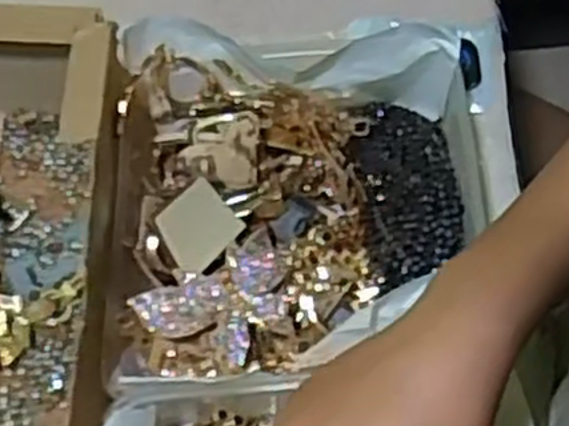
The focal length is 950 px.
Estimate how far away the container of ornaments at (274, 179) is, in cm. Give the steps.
Endpoints: (131, 201), (486, 201)
Real size ≈ 20.2 cm
Size in pixels = 486 - 131 = 355 px
Distance = focal length × real size / size in pixels = 950 × 20.2 / 355 = 54.1 cm
